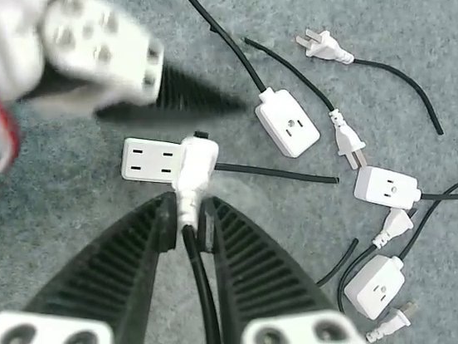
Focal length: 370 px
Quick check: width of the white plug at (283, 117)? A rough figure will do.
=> Roughly 3 cm
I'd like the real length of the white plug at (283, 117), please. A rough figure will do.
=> Roughly 6 cm
